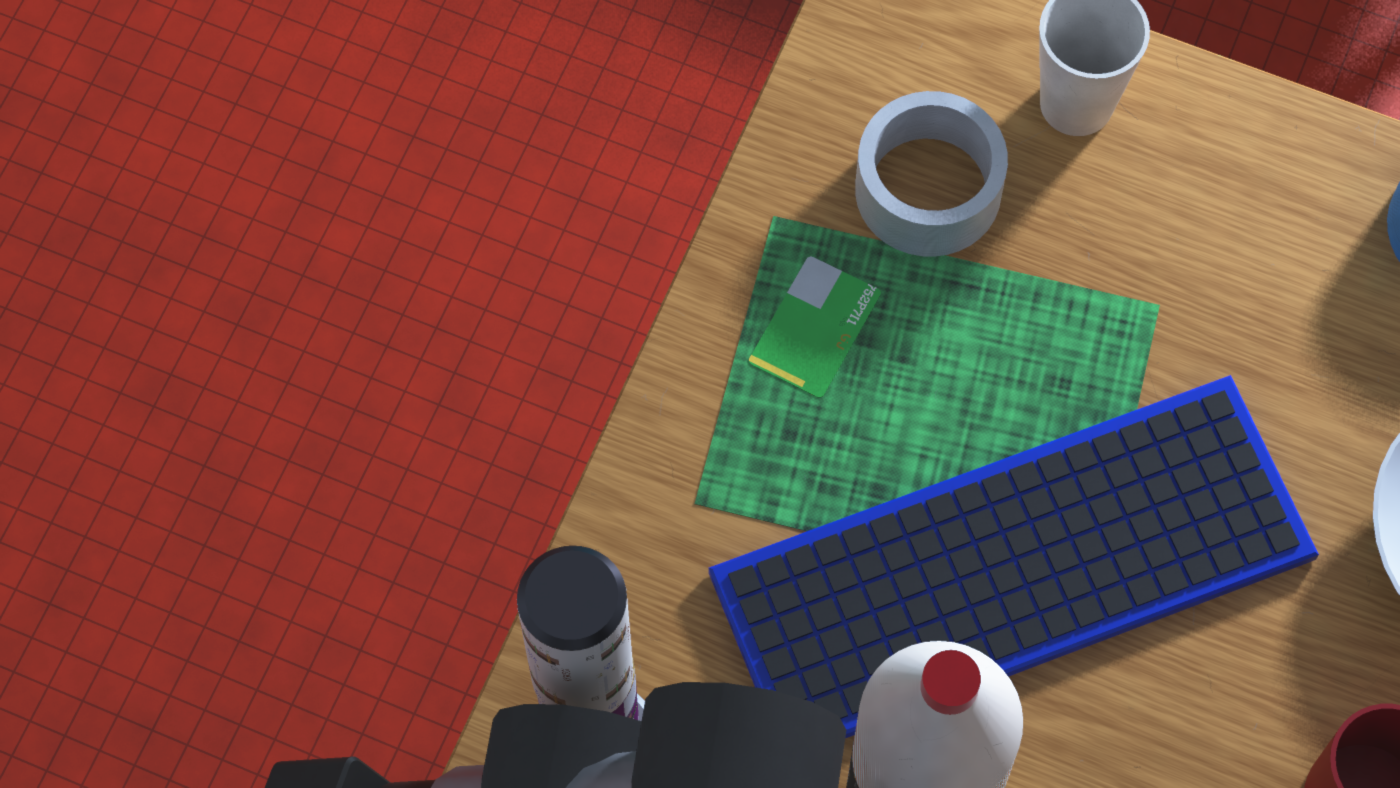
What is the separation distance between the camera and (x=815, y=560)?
186.4 cm

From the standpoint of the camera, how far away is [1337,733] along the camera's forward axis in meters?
1.75

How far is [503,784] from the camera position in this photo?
4.781ft

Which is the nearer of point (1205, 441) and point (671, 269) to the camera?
point (1205, 441)

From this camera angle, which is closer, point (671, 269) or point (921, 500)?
point (921, 500)

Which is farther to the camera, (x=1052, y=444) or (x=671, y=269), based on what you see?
(x=671, y=269)

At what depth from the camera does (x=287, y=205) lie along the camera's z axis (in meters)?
2.65

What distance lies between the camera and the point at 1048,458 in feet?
6.20

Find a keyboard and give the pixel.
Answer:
(1023,552)

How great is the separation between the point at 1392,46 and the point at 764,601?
1.12 meters

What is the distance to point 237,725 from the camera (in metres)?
2.47

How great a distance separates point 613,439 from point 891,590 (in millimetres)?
205

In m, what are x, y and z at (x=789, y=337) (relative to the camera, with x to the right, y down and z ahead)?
(0.058, -0.036, 1.937)

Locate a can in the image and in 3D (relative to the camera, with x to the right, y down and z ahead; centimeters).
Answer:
(576,629), at (-5.9, 11.3, 143.4)

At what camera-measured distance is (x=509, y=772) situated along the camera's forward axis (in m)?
1.46

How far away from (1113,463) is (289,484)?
0.90m

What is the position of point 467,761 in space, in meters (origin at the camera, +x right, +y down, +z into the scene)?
(-0.142, 0.225, 1.834)

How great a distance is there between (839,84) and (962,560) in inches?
13.76

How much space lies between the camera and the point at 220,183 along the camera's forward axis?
8.721 feet
